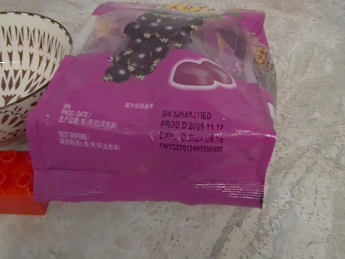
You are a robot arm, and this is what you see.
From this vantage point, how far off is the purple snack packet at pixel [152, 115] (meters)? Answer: It's roughly 0.168 m from the lens.
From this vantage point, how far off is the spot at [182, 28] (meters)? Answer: It's roughly 0.205 m from the lens.
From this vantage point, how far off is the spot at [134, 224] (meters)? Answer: It's roughly 0.201 m from the lens.
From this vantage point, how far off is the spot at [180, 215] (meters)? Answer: It's roughly 0.204 m from the lens.
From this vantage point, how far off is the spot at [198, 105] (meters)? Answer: It's roughly 0.168 m from the lens.
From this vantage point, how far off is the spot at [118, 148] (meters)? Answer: It's roughly 0.172 m from the lens.
